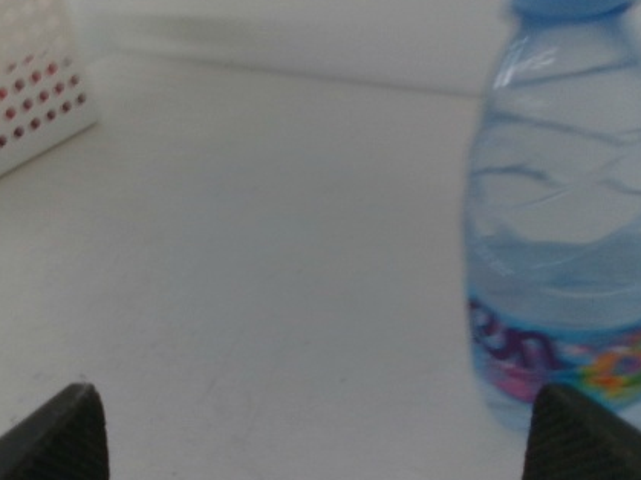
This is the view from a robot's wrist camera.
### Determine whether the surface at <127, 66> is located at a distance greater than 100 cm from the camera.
No

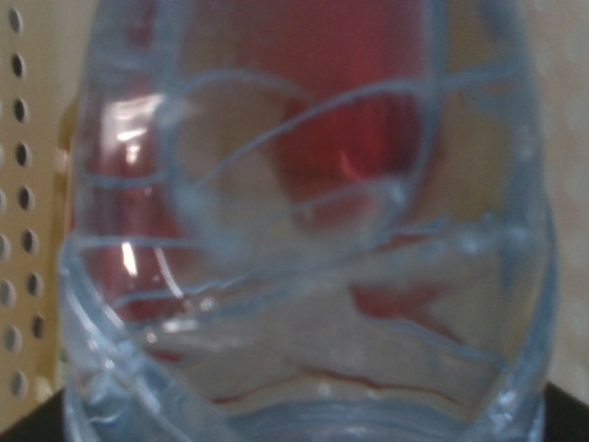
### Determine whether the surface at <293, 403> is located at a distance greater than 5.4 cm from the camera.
Yes

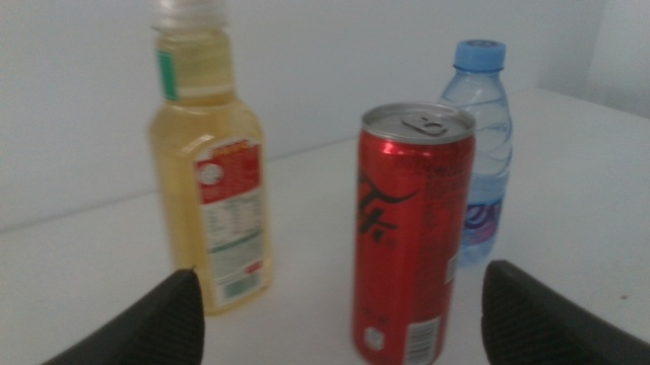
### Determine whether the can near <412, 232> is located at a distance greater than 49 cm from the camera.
No

